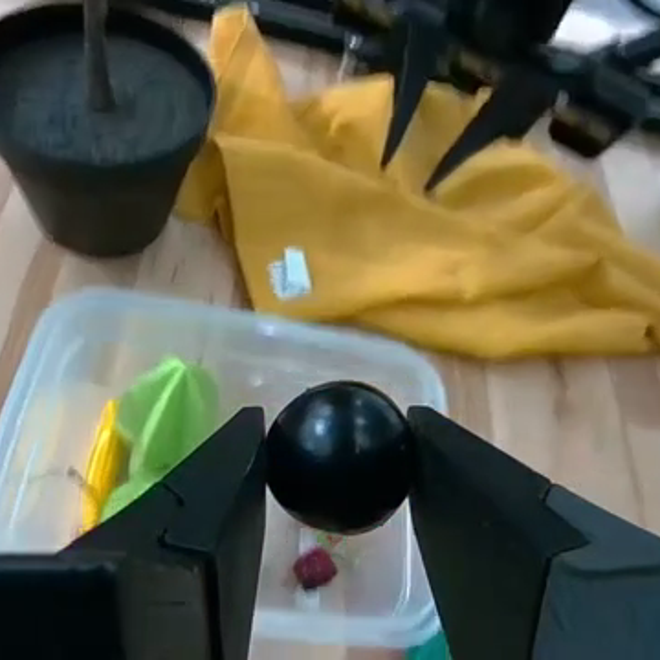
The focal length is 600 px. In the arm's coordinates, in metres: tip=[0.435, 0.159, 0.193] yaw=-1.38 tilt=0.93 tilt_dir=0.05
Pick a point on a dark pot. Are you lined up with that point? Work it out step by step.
Dark pot: pixel (101, 202)
Spot straight below the gripper: (346, 439)
Error right in the image ≈ -0.084 m
Error up in the image ≈ 0.173 m
Image right, in the arm's axes = (cos(yaw), sin(yaw)) = (cos(-1.38), sin(-1.38)) = (0.190, -0.982)
Image up, in the arm's axes = (-sin(yaw), cos(yaw)) = (0.982, 0.190)
Move = error right · image right + error up · image up = -0.084 · (0.190, -0.982) + 0.173 · (0.982, 0.190) = (0.154, 0.115) m
Goal = tip + move = (0.435, 0.159) + (0.154, 0.115) = (0.589, 0.274) m
Distance to move = √(0.154² + 0.115²) = 0.192 m
Lined up (within 0.02 m)? 0.192 ≥ 0.02, so no
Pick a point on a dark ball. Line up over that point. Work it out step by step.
Dark ball: pixel (338, 437)
Spot straight below the gripper: (346, 439)
Error right in the image ≈ -0.005 m
Error up in the image ≈ -0.005 m
Image right, in the arm's axes = (cos(yaw), sin(yaw)) = (cos(-1.38), sin(-1.38)) = (0.190, -0.982)
Image up, in the arm's axes = (-sin(yaw), cos(yaw)) = (0.982, 0.190)
Move = error right · image right + error up · image up = -0.005 · (0.190, -0.982) + (-0.005) · (0.982, 0.190) = (-0.006, 0.004) m
Goal = tip + move = (0.435, 0.159) + (-0.006, 0.004) = (0.429, 0.163) m
Distance to move = √((-0.006)² + 0.004²) = 0.007 m
Lined up already (within 0.02 m)? 0.007 < 0.02, so yes
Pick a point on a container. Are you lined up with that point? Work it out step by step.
Container: pixel (110, 330)
Spot straight below the gripper: (346, 439)
Error right in the image ≈ -0.068 m
Error up in the image ≈ 0.101 m
Image right, in the arm's axes = (cos(yaw), sin(yaw)) = (cos(-1.38), sin(-1.38)) = (0.190, -0.982)
Image up, in the arm's axes = (-sin(yaw), cos(yaw)) = (0.982, 0.190)
Move = error right · image right + error up · image up = -0.068 · (0.190, -0.982) + 0.101 · (0.982, 0.190) = (0.086, 0.086) m
Goal = tip + move = (0.435, 0.159) + (0.086, 0.086) = (0.521, 0.245) m
Distance to move = √(0.086² + 0.086²) = 0.122 m
Lined up (within 0.02 m)? 0.122 ≥ 0.02, so no
